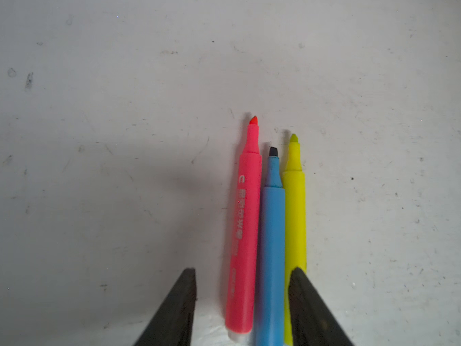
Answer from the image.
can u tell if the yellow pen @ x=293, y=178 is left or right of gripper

Right, that's it.

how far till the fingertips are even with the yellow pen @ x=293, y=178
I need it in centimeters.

The yellow pen @ x=293, y=178 is 6.5 centimetres ahead.

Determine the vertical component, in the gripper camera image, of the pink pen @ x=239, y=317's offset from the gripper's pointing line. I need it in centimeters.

Shift 4.7 centimetres down to line up.

